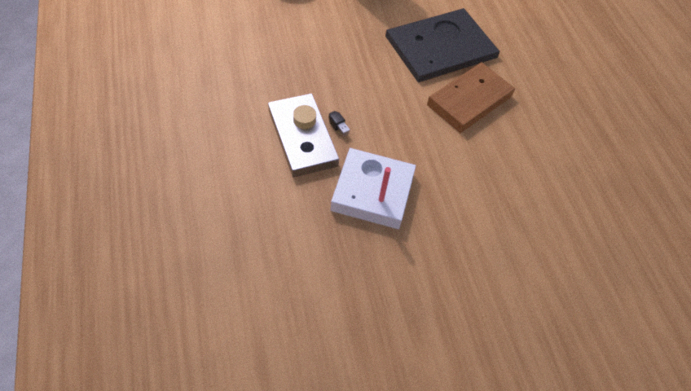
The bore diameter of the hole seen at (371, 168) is 2 centimetres.
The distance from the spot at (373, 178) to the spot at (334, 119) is 9 centimetres.
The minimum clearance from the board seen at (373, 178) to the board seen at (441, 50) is 13 centimetres.
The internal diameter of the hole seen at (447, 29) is 3 centimetres.
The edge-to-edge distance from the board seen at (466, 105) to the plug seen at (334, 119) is 10 centimetres.
